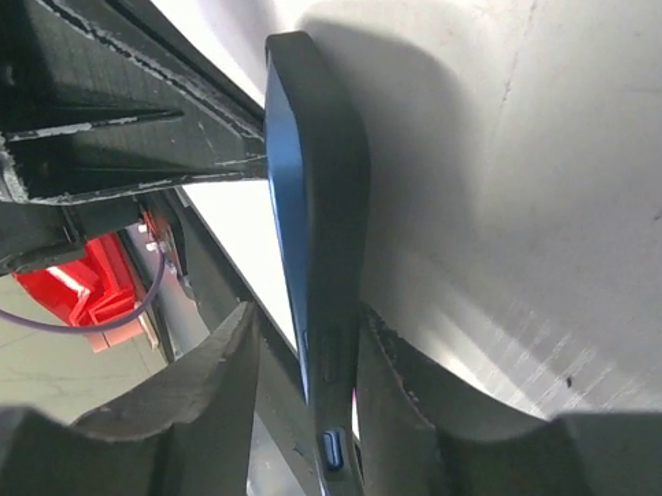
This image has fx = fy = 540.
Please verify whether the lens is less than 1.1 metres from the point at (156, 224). Yes.
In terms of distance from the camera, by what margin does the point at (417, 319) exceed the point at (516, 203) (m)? 0.053
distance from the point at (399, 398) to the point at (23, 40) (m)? 0.134
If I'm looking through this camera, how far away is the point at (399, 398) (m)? 0.083
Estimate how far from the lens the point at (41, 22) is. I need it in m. 0.135
